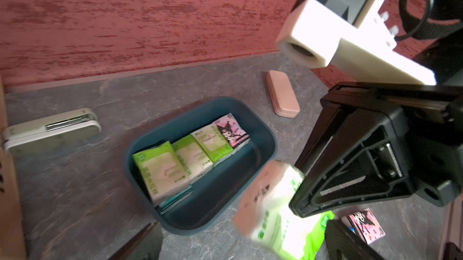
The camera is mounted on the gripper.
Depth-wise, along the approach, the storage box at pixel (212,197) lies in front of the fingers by 16.2 cm.
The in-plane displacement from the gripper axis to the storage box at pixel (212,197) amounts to 5.5 cm left and 14.7 cm down.
